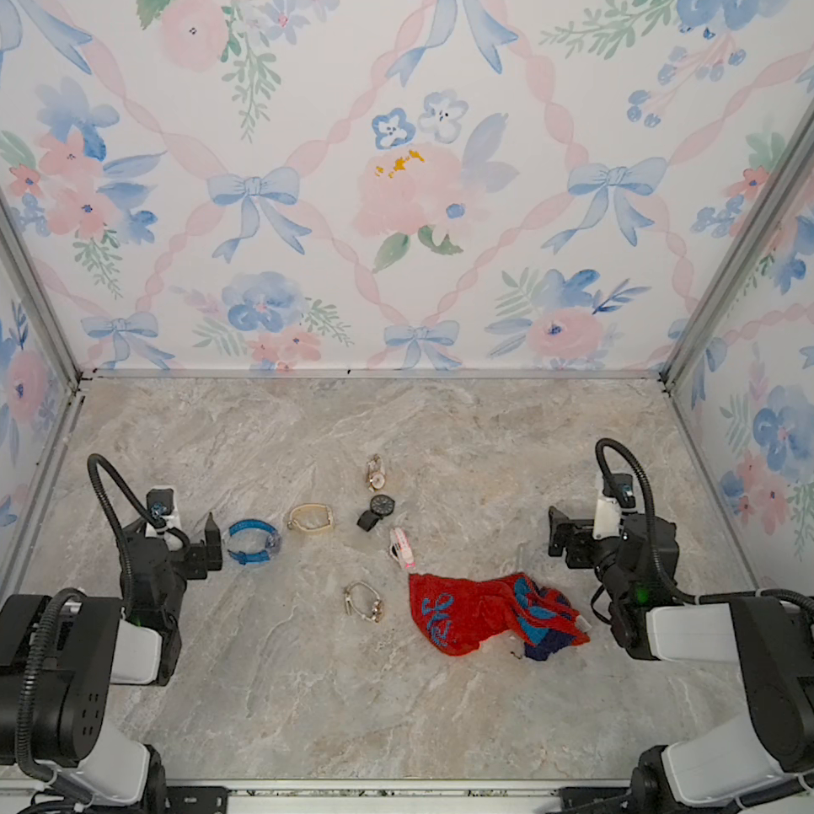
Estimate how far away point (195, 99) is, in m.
0.887
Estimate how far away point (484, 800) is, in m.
0.787
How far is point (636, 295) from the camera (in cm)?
113.5
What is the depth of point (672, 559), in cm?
71.9
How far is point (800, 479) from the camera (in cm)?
93.7
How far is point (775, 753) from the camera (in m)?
0.479
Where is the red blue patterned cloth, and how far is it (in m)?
(462, 615), 0.908 m
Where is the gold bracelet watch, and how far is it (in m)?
(361, 598), 0.937 m
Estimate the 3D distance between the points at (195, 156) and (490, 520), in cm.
73.0
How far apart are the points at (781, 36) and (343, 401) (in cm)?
81.6
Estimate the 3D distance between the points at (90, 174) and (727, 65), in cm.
91.1
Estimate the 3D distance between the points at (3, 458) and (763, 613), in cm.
106.7
